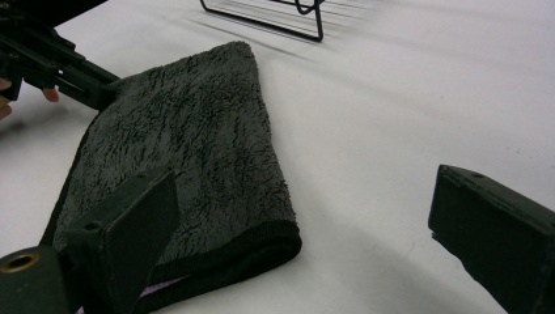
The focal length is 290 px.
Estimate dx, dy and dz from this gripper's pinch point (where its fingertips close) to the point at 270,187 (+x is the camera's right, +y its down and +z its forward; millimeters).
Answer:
(-12, 10, 42)

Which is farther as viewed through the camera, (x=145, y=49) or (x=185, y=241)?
(x=145, y=49)

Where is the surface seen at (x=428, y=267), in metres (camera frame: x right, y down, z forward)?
(0.068, 0.050, 0.127)

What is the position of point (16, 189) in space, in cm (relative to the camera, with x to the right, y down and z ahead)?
(-21.3, 2.6, 23.1)

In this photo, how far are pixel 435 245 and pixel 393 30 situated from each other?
19.6 cm

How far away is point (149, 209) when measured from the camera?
7.8cm

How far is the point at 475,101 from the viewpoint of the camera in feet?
0.593

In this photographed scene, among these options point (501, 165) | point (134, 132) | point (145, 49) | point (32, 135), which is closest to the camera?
point (501, 165)

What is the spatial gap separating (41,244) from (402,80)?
0.271 metres

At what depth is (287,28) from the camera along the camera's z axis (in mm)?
295

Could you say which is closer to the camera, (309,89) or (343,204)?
(343,204)

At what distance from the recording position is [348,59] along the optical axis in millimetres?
239

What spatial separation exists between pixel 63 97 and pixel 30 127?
47 millimetres

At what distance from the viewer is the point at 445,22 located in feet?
0.789

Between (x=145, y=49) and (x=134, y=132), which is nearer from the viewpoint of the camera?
(x=134, y=132)

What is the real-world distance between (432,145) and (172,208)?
5.84 inches

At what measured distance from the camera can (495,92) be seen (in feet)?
0.596

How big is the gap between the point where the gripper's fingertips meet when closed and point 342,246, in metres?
0.055

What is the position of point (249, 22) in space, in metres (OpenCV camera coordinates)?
(-0.032, -0.153, 0.325)

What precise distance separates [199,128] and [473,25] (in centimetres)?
23.4

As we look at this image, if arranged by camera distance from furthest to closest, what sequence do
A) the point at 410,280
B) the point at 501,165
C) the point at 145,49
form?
the point at 145,49
the point at 501,165
the point at 410,280

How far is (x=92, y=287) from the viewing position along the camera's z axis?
6.1 cm

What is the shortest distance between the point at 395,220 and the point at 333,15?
232mm

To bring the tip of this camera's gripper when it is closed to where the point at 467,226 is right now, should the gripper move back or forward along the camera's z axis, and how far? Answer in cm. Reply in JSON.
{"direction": "back", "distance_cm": 3.5}

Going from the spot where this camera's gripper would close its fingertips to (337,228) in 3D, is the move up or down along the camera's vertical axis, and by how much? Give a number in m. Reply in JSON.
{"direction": "down", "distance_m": 0.031}

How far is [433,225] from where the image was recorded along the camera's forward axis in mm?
91

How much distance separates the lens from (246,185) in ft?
0.529
